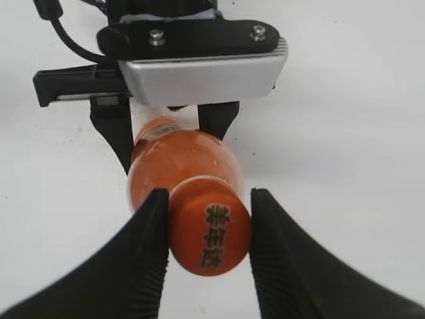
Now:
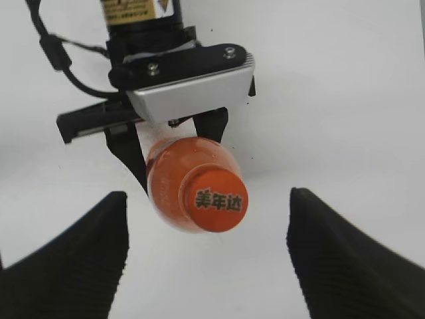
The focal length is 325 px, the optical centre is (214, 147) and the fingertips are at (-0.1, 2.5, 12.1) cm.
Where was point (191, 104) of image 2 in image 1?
[198, 91]
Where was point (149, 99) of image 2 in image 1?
[145, 75]
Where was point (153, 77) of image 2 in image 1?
[155, 48]
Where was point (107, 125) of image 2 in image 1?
[95, 93]
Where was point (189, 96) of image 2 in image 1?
[198, 79]
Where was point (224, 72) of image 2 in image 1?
[247, 57]
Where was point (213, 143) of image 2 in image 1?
[216, 142]
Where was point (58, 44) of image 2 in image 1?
out of view
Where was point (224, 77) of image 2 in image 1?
[247, 63]
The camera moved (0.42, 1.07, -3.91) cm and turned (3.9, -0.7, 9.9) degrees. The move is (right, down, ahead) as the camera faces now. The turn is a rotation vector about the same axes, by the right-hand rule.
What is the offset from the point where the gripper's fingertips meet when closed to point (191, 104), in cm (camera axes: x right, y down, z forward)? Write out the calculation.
In image 1: (198, 91)
Lens distortion: small
With the camera's turn undone = (198, 91) rotated by (-3.9, 0.7, -9.9) degrees = (195, 117)
Disparity in y = 117 − 104 = 13 px
Pixels from centre = 117 − 147 = -30 px
Depth = (focal length × move down − pixels from centre × move ahead) ÷ disparity = (325 × 1.07 − (-30) × (-3.91)) ÷ 13 = (347.75 − 117.3) ÷ 13 = 230.45 ÷ 13 = 17.7 cm
Right of the camera = (x − centre x) × depth ÷ focal length = (191 − 214) × 17.7 ÷ 325 = -1.3 cm
Down from the camera = (y − centre y) × depth ÷ focal length = (104 − 147) × 17.7 ÷ 325 = -2.3 cm
Offset = (right, down, depth) − fingertips = (-1.3, -2.3, 17.7) − (-0.1, 2.5, 12.1) = (-1.2, -4.8, 5.6) cm
Would the fingertips close on that exact spot? no
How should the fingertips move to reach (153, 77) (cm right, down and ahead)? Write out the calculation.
In image 1: (155, 48)
Lens distortion: small
With the camera's turn undone = (155, 48) rotated by (-3.9, 0.7, -9.9) degrees = (146, 83)
Disparity in x = 146 − 153 = -7 px, too small to triangulate
Estimated depth ≈ 17.1 cm
Right of the camera = (x − centre x) × depth ÷ focal length = (153 − 214) × 17.1 ÷ 325 = -3.2 cm
Down from the camera = (y − centre y) × depth ÷ focal length = (77 − 147) × 17.1 ÷ 325 = -3.7 cm
Offset = (right, down, depth) − fingertips = (-3.2, -3.7, 17.1) − (-0.1, 2.5, 12.1) = (-3.1, -6.2, 5.0) cm
Would the fingertips close on that exact spot? no
